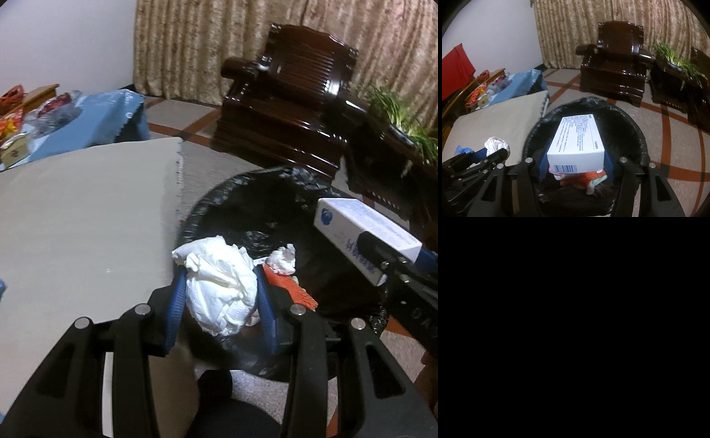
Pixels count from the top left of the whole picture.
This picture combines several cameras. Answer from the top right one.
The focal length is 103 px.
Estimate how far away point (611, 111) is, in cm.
30.6
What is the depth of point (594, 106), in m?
0.330
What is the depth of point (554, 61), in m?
2.219
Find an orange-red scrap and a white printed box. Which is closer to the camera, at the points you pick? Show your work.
Orange-red scrap: at (584, 179), depth ≈ 27.7 cm
White printed box: at (577, 143), depth ≈ 10.1 cm
Compare the depths: 10.1 < 27.7
Answer: white printed box
